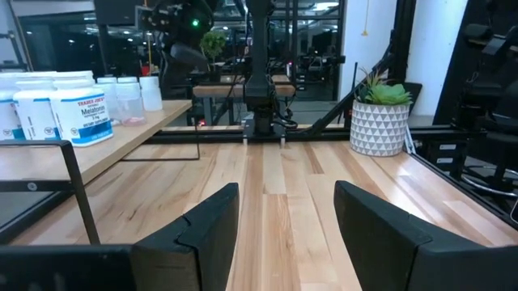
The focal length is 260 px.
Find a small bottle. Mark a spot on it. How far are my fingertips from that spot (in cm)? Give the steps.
Where the fingertips would meet: at (285, 194), depth ≈ 11.0 cm
Small bottle: at (128, 89), depth ≈ 37.6 cm
Forward = object depth - fingertip depth = 37.6 - 11.0 = 26.6 cm
Right of the fingertips ≈ -20.3 cm
Down from the fingertips ≈ -10.5 cm
Distance = √(forward² + right² + down²) = √(26.6² + (-20.3)² + (-10.5)²) = 35.1 cm
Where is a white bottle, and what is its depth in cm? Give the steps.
Pixel: (79, 107)
Opposite edges: (73, 80), (88, 145)
Size in pixels = √((88 - 73)² + (145 - 80)²) = 67 px
Real size ≈ 7.4 cm
Distance = focal length · real size / size in pixels = 260 · 7.4 / 67 = 28.7 cm
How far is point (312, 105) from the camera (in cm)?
346.1
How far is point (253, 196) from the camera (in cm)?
47.6
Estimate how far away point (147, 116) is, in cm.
44.6
